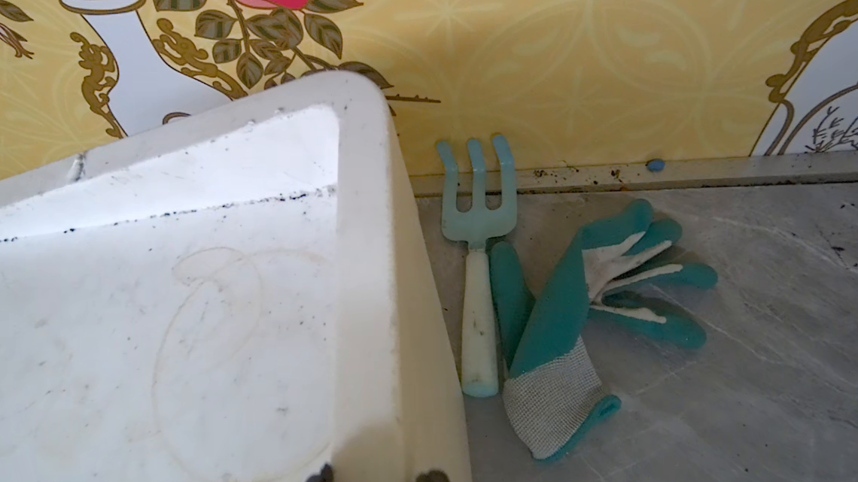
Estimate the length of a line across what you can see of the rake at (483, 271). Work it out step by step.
Actual size ≈ 18.9 cm
Endpoints: (474, 138), (492, 395)
Size in pixels = √((492 - 474)² + (395 - 138)²) = 258 px
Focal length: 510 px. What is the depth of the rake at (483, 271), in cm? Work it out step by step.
Depth = focal length × actual size / size in pixels = 510 × 18.9 / 258 = 37.4 cm
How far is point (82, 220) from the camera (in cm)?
20.1
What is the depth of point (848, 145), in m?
0.385
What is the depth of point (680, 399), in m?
0.321
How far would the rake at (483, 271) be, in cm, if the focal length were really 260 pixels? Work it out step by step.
Depth = focal length × actual size / size in pixels = 260 × 18.9 / 258 = 19.0 cm
